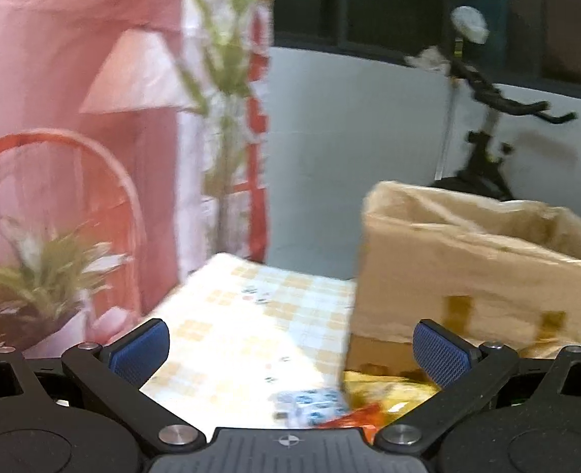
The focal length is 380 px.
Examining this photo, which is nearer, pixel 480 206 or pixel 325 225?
pixel 480 206

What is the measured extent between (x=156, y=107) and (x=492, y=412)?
597mm

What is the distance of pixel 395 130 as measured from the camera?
5.221ft

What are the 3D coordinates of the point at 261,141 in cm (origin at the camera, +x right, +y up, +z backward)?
(-7.4, 24.1, -94.6)

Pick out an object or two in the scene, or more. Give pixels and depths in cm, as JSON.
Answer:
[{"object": "plant", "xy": [34, 284], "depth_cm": 37.8}, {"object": "red chair", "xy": [23, 214], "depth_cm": 35.0}, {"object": "table", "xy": [248, 325], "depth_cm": 56.5}]

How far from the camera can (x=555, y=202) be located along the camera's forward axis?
1325mm

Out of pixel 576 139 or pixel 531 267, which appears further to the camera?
pixel 576 139

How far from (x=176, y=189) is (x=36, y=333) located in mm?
358

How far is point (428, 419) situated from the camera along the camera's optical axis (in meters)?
0.064

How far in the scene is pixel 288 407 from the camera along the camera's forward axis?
414 millimetres

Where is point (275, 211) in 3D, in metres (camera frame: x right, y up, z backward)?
(-0.055, 0.092, -1.388)

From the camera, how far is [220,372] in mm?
462

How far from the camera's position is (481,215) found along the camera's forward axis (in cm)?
49.5

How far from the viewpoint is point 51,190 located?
38.6 cm

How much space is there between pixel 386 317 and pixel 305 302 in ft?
0.863

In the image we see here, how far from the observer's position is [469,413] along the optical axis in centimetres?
6.6

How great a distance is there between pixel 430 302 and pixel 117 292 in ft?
1.470

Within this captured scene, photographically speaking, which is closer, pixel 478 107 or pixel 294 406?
pixel 294 406
